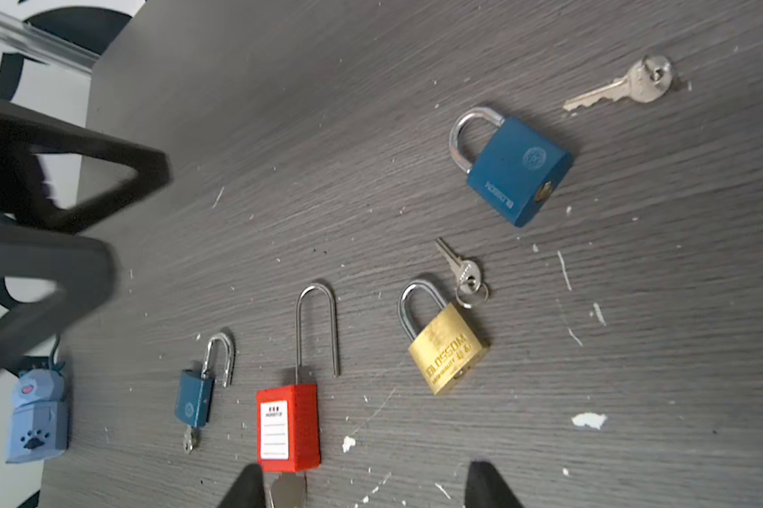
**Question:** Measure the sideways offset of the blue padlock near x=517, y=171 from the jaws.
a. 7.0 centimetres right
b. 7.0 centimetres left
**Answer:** a. 7.0 centimetres right

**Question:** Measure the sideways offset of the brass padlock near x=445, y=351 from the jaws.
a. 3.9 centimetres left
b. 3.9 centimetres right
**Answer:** b. 3.9 centimetres right

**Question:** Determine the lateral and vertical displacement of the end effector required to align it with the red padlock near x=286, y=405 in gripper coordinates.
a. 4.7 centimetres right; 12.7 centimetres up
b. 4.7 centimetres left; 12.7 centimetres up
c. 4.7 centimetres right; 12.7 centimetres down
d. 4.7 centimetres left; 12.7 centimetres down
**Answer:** d. 4.7 centimetres left; 12.7 centimetres down

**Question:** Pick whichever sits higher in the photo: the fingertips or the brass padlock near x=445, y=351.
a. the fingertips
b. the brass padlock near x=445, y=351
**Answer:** b. the brass padlock near x=445, y=351

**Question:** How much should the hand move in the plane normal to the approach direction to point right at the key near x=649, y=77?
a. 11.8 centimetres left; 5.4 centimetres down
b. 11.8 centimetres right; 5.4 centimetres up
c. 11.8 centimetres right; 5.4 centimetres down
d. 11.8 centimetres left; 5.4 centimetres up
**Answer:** b. 11.8 centimetres right; 5.4 centimetres up

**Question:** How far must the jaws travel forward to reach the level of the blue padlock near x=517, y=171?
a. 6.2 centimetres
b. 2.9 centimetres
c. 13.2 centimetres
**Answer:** c. 13.2 centimetres

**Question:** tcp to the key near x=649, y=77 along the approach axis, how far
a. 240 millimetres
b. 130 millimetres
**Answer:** b. 130 millimetres

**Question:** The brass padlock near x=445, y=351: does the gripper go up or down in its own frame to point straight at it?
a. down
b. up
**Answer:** a. down

